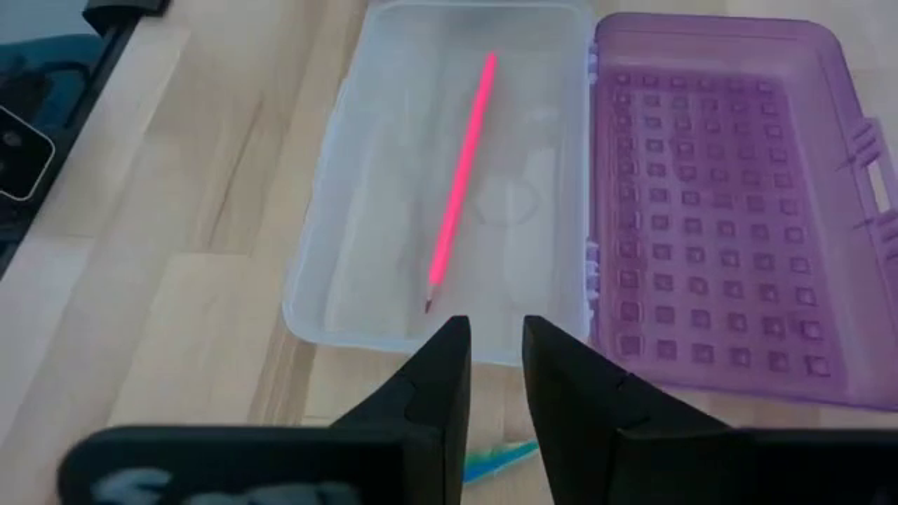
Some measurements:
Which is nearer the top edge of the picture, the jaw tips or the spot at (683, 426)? The jaw tips are closer to the top edge than the spot at (683, 426).
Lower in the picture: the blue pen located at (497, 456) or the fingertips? The blue pen located at (497, 456) is lower in the picture.
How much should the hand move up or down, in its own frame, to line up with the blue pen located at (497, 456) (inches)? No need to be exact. It's 4 in down.
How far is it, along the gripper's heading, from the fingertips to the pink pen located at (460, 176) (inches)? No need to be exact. Still 6 in.
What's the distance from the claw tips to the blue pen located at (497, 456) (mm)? Looks like 116 mm.
